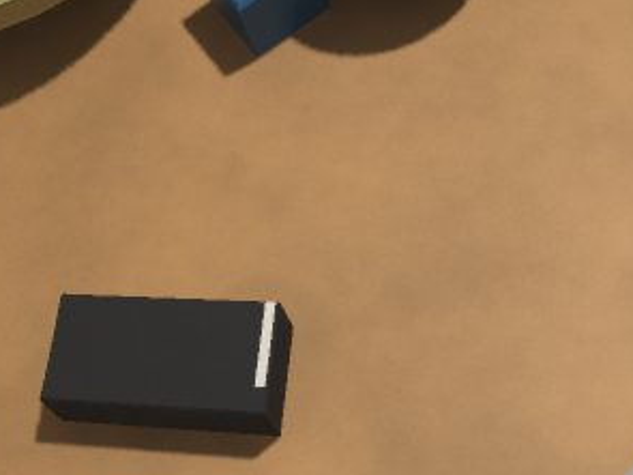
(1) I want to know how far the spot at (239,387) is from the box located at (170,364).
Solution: About 0.9 inches.
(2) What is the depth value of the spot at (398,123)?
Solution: About 17.8 inches.
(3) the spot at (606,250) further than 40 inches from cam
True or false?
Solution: False.
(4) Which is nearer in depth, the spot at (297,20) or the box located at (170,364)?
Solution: The box located at (170,364).
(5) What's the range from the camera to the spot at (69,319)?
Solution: About 16.5 inches.
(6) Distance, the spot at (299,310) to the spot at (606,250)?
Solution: About 3.8 inches.
